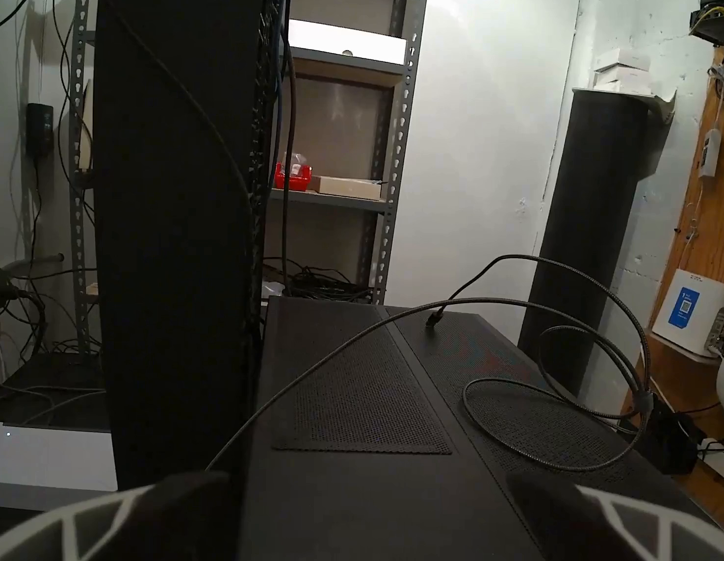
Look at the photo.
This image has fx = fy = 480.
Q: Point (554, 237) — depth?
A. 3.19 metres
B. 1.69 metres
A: B
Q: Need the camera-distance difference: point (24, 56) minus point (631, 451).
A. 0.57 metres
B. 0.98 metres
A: B
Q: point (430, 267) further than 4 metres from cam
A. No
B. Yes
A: A
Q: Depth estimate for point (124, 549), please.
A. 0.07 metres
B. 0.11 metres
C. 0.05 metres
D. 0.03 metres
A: A
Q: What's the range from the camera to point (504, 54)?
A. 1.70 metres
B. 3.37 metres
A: A
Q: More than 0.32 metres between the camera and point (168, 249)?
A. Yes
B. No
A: A
